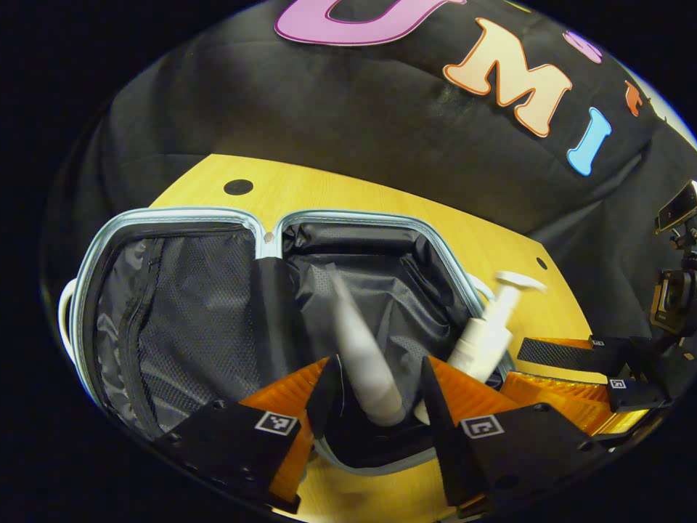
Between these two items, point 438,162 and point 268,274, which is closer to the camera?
point 268,274

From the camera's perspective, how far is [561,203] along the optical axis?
0.514m

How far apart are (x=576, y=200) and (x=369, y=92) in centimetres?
79.1

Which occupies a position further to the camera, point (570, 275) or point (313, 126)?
point (570, 275)

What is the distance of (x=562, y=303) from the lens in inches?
17.70

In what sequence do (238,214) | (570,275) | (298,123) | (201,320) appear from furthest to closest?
(570,275), (298,123), (238,214), (201,320)

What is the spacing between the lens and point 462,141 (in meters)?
0.409

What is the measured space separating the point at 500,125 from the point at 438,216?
0.310 m

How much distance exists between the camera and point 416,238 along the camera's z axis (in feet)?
1.103

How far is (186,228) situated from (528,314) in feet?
2.043

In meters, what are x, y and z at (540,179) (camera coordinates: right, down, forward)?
(0.531, -0.274, 0.453)

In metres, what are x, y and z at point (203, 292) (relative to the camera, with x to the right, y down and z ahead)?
(-0.148, 0.034, 0.201)

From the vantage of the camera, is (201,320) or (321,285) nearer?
(201,320)

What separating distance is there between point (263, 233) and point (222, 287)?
7.7 centimetres

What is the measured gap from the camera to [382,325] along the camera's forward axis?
0.267 m

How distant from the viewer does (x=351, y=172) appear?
19.62 inches

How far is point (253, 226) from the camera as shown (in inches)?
9.87

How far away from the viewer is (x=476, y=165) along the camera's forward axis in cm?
46.0

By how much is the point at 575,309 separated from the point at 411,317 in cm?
66.0

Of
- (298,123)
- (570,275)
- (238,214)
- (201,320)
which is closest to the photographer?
(201,320)

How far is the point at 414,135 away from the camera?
1.324 feet

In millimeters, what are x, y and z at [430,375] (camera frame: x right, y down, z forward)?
(43, 72, 108)

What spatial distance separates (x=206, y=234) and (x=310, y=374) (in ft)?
0.735
